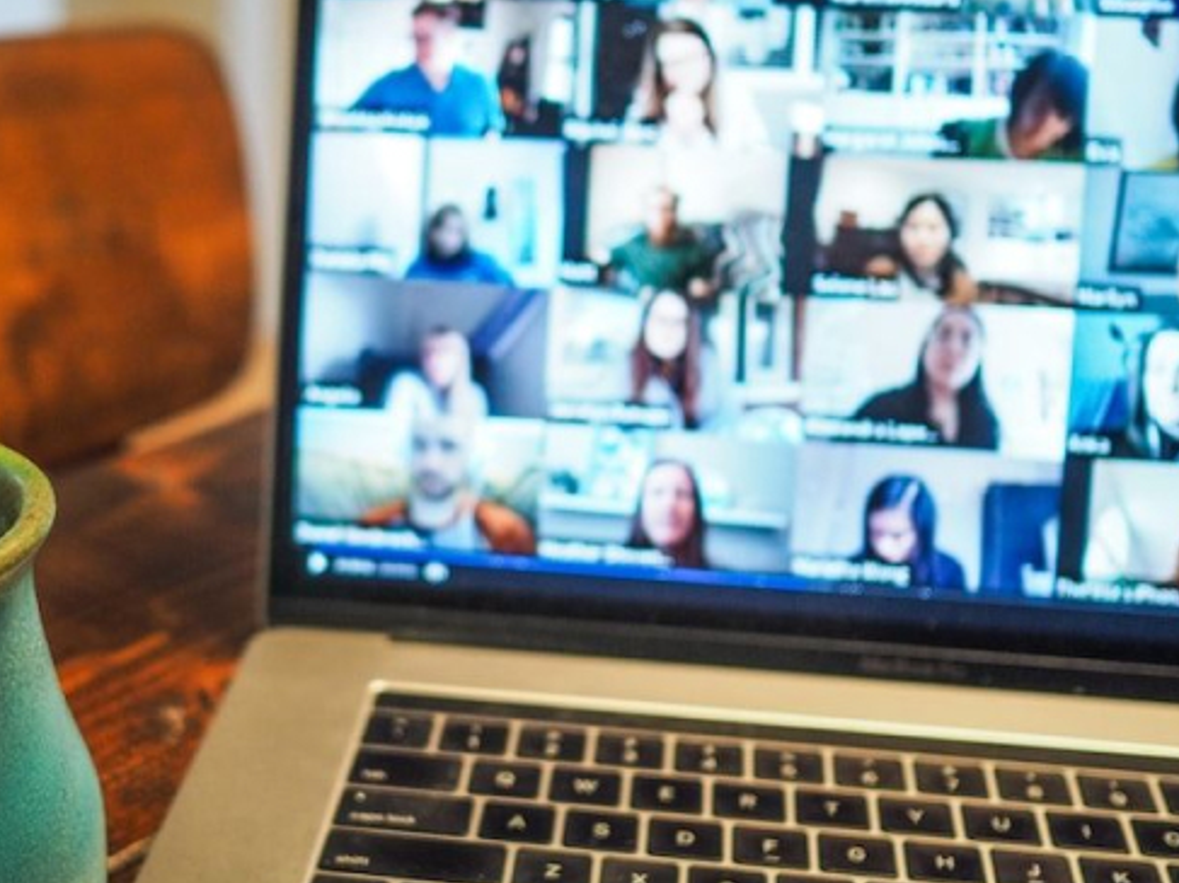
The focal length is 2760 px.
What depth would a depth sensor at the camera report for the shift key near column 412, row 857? 57.9cm
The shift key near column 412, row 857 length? 3.8cm
